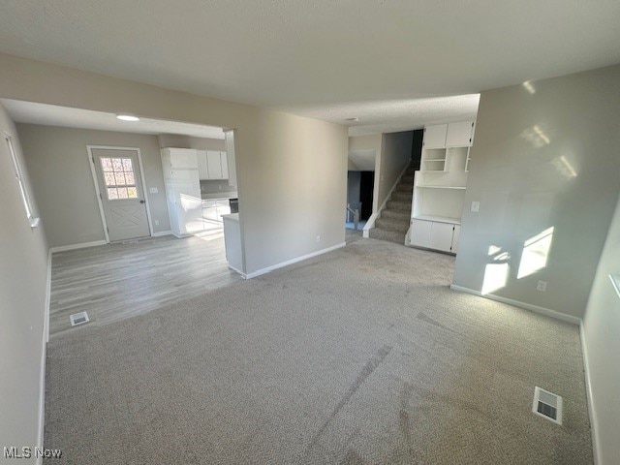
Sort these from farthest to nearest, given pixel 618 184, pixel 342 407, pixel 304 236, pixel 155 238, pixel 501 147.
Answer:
pixel 155 238 → pixel 304 236 → pixel 501 147 → pixel 618 184 → pixel 342 407

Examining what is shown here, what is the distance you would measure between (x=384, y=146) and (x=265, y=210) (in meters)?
3.57

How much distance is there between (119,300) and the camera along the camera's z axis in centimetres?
315

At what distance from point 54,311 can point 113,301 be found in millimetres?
550

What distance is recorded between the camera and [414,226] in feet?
17.0

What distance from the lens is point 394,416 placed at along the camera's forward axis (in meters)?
1.64

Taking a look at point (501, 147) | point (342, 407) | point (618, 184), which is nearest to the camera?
point (342, 407)

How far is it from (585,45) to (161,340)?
4126mm

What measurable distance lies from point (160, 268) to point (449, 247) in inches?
203

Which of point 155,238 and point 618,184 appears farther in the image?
point 155,238

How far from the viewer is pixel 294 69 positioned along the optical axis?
7.11ft

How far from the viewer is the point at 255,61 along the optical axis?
202 cm

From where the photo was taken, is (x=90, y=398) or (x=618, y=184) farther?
(x=618, y=184)

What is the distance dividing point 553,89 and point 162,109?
3883 millimetres

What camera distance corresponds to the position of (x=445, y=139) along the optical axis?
15.5 ft

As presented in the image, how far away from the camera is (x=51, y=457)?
4.61ft

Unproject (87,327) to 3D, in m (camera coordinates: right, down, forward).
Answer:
(-2.28, 0.98, 2.59)

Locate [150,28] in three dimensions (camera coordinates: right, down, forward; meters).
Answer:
(-0.97, -1.25, 1.54)

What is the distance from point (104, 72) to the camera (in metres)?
2.18

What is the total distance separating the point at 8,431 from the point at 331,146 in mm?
4655

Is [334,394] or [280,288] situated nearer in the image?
[334,394]

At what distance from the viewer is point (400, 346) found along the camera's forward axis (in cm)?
229

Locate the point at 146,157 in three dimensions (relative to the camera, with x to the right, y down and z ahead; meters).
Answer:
(-3.74, -1.72, 5.79)
